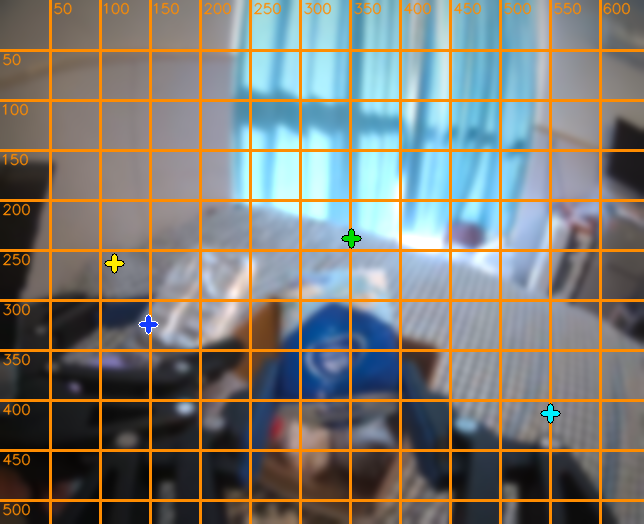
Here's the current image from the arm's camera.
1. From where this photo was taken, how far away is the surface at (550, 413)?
Maybe 279 mm.
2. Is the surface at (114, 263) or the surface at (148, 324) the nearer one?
That's the surface at (148, 324).
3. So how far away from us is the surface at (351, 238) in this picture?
696 mm, roughly.
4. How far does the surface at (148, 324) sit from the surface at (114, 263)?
Looks like 510 mm.
